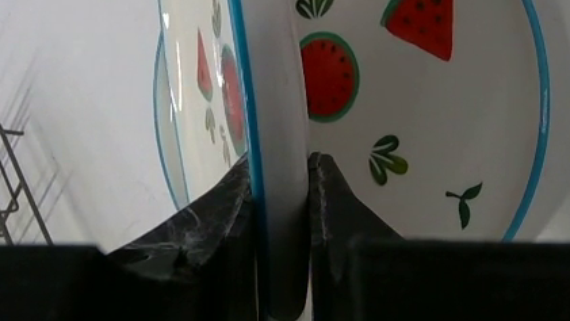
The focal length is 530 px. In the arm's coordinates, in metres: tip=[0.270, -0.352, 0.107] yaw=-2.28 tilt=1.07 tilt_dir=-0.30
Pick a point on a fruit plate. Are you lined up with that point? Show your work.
Fruit plate: pixel (427, 71)
Where the gripper would land if lowered vertically: (413, 153)
Gap right in the image ≈ 0.007 m
Gap up in the image ≈ 0.032 m
Image right, in the arm's axes = (cos(yaw), sin(yaw)) = (cos(-2.28), sin(-2.28)) = (-0.651, -0.759)
Image up, in the arm's axes = (-sin(yaw), cos(yaw)) = (0.759, -0.651)
Move = gap right × image right + gap up × image up = 0.007 × (-0.651, -0.759) + 0.032 × (0.759, -0.651) = (0.020, -0.026) m
New position = tip + move = (0.270, -0.352) + (0.020, -0.026) = (0.290, -0.378) m
Distance to move = √(0.020² + (-0.026)²) = 0.033 m
Lined up (within 0.02 m)? 0.033 ≥ 0.02, so no
